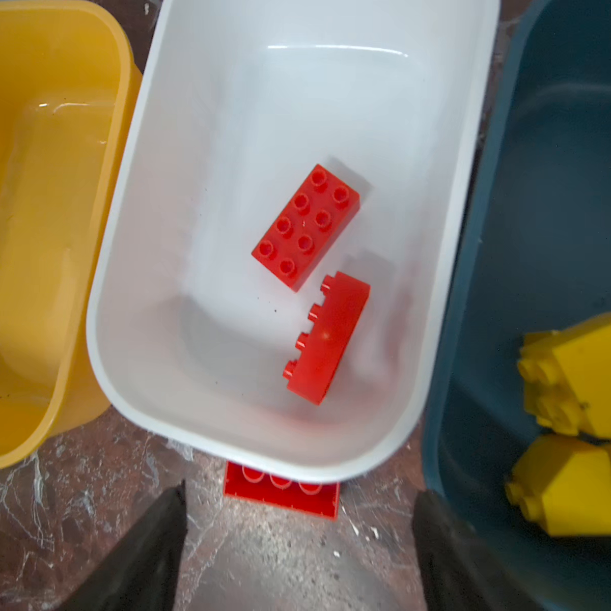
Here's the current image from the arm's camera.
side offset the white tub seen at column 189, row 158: left by 6 cm
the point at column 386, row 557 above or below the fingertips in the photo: below
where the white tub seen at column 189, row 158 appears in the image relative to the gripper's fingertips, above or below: above
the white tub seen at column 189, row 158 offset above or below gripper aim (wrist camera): up by 7 cm
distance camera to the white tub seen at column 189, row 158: 21 cm
